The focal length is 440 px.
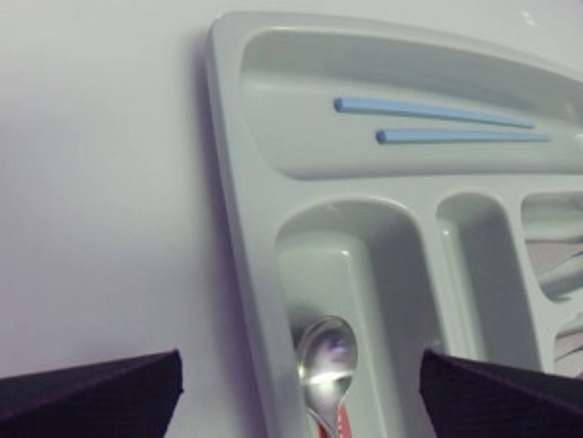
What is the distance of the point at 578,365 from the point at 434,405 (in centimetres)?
20.9

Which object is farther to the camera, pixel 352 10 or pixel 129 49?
pixel 352 10

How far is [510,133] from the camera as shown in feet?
0.908

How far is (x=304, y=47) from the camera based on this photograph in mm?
192

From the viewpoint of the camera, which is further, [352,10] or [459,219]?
[352,10]

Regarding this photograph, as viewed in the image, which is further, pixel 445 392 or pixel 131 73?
pixel 131 73

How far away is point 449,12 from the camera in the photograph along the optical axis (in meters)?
0.310

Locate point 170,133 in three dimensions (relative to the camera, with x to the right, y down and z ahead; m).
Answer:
(-0.052, -0.037, 0.181)

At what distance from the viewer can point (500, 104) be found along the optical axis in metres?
0.274

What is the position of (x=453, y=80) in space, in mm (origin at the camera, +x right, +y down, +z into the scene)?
(94, -83, 239)

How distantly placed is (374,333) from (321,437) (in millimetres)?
49

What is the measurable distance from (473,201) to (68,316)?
0.561 feet

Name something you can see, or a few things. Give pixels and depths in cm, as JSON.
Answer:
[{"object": "red-handled spoon", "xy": [329, 431], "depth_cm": 15.7}]

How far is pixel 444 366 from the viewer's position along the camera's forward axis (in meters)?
0.088

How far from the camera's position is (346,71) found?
21.4cm

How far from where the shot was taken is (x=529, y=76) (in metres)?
0.245

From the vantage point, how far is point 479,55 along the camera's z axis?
8.59 inches
